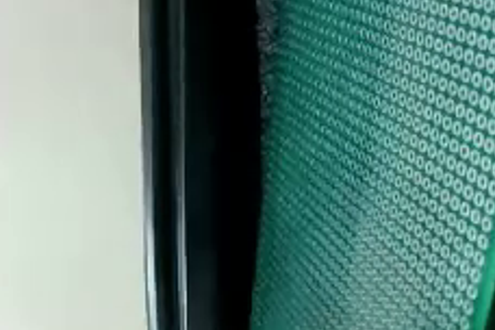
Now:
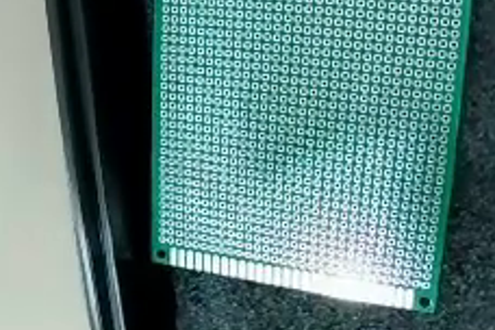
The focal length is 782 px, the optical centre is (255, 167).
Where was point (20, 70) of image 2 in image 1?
[121, 134]
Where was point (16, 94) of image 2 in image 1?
[114, 158]
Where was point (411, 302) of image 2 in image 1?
out of view
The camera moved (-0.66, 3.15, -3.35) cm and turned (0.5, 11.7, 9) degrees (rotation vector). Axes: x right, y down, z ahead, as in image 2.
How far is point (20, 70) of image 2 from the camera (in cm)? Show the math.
In image 1: (121, 134)
Lens distortion: too large to triangulate
Depth by eye ≈ 23.1 cm
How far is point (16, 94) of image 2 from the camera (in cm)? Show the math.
In image 1: (114, 158)
Lens distortion: too large to triangulate
Depth by eye ≈ 23.4 cm
